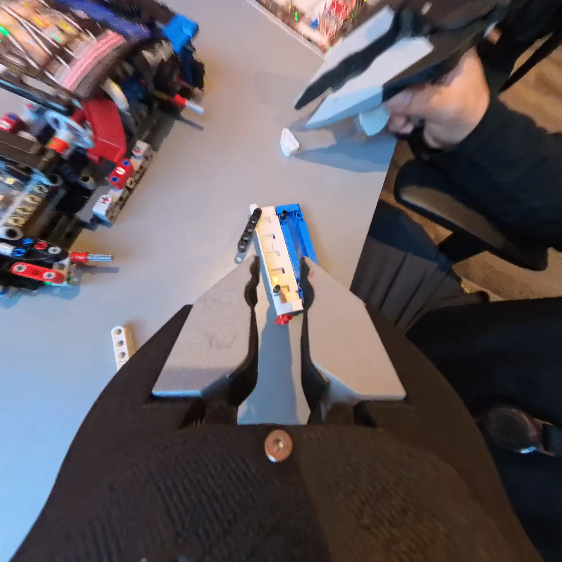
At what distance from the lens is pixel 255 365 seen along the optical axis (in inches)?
3.00

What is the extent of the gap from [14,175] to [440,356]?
361mm

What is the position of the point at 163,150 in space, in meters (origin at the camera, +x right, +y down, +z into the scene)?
(-0.106, -0.117, 0.212)

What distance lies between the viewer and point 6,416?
0.14 metres

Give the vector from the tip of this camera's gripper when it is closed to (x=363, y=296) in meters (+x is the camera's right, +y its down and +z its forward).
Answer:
(0.120, 0.037, 0.189)

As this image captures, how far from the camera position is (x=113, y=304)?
0.17 m

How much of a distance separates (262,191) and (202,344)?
18.2 cm

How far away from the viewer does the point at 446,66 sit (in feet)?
0.57

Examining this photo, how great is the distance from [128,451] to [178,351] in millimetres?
28

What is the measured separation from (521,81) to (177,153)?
8.469ft

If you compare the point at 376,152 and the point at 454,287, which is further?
the point at 454,287

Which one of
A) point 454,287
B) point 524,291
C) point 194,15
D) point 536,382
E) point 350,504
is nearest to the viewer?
point 350,504

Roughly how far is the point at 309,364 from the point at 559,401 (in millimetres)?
206

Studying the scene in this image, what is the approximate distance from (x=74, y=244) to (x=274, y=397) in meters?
0.19

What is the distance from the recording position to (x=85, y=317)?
0.17 meters

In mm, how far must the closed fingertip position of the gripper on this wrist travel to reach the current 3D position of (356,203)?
140

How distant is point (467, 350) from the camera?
22.2 centimetres

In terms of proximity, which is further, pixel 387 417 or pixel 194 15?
pixel 194 15

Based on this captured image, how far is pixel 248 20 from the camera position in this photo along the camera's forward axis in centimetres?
27.5

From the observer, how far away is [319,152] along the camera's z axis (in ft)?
0.82

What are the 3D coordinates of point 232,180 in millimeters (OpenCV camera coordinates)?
(-45, -94, 220)

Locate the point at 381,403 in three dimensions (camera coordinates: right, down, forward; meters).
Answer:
(0.026, 0.032, 0.062)

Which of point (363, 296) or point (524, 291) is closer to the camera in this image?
point (363, 296)

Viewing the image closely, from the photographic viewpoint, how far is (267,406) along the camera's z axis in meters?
0.18

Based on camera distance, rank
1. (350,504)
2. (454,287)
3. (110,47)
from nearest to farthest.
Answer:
(350,504) → (110,47) → (454,287)

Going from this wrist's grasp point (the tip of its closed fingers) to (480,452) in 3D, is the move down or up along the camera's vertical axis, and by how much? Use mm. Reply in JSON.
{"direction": "down", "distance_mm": 53}

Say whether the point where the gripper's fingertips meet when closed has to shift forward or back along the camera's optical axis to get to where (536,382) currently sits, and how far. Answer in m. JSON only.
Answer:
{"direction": "forward", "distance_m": 0.020}
